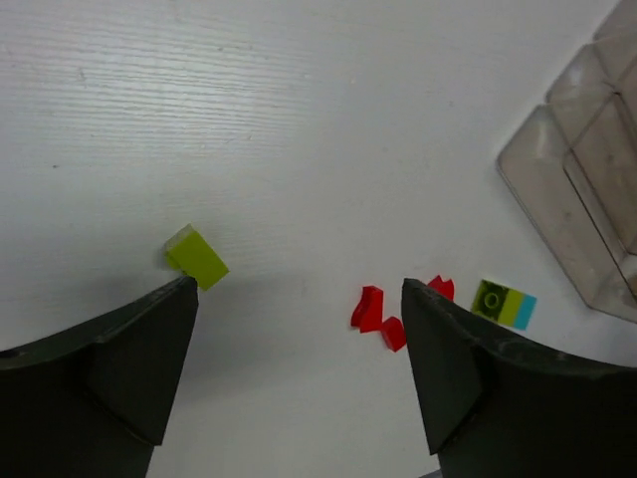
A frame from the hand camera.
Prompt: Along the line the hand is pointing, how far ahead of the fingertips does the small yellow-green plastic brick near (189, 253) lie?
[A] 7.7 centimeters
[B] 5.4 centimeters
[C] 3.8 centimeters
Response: B

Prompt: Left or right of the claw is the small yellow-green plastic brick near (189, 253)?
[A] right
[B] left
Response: B

